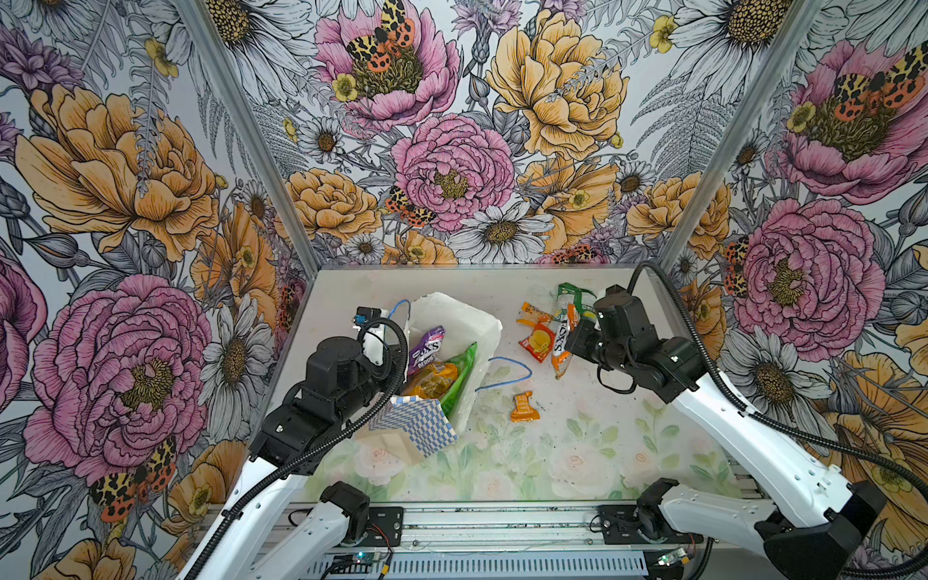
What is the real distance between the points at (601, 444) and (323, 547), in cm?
61.2
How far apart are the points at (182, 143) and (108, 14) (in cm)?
19.6
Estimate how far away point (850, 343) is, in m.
0.666
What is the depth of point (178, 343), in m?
0.696
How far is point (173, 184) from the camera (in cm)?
67.8
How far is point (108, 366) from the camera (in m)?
0.564
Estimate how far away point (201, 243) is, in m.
0.751
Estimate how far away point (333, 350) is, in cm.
48.5
